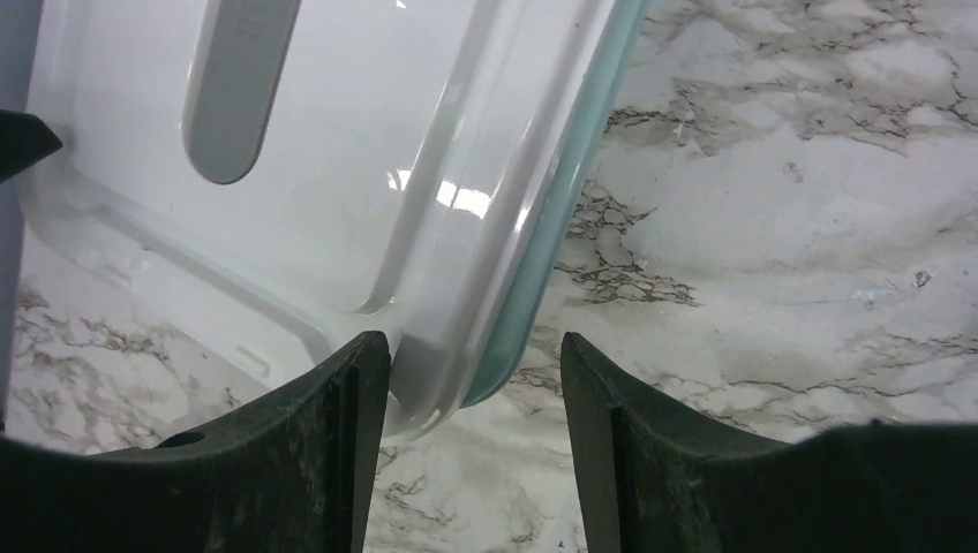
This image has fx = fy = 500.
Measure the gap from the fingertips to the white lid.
From the end effector fingertips to the white lid it is 4.8 cm.
